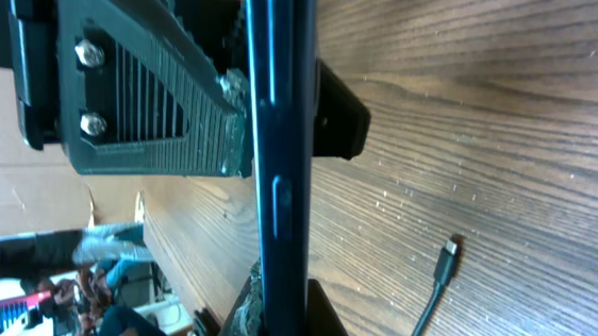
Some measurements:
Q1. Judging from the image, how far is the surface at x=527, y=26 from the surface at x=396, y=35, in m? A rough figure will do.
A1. About 0.08 m.

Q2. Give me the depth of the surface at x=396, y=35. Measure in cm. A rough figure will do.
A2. About 24 cm.

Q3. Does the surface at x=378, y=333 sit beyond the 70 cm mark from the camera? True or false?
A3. False.

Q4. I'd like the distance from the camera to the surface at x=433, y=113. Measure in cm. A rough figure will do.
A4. About 22 cm.

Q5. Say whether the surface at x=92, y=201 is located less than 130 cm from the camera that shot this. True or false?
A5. True.

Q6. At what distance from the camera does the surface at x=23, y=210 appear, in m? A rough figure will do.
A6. About 0.72 m.

